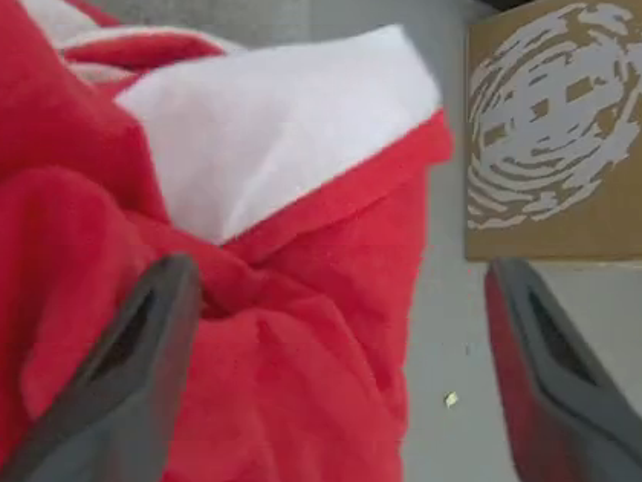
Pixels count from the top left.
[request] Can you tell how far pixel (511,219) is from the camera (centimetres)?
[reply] 70.0 centimetres.
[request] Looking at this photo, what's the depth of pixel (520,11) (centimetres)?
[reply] 72.1 centimetres.
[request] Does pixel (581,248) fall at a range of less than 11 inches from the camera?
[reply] No.
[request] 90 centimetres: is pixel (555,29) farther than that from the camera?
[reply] No.
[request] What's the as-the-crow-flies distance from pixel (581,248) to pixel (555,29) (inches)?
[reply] 8.2 inches.
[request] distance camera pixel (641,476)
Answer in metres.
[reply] 0.071 metres.
